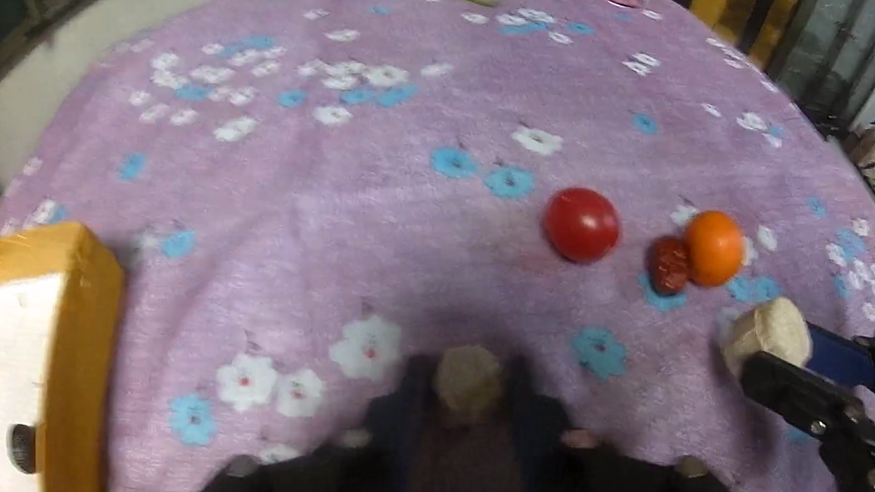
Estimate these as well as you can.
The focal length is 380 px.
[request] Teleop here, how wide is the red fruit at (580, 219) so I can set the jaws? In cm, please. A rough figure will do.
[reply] 3 centimetres
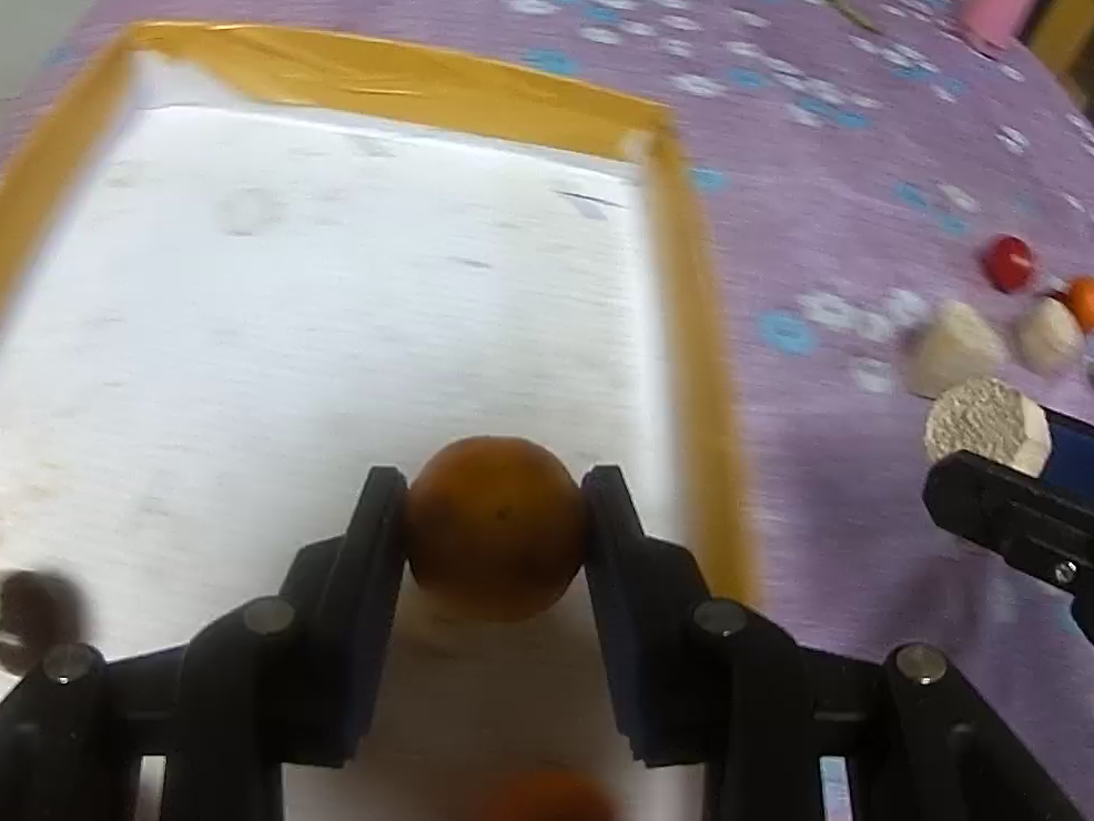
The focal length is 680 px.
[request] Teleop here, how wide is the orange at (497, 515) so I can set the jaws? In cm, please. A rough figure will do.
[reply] 3 centimetres
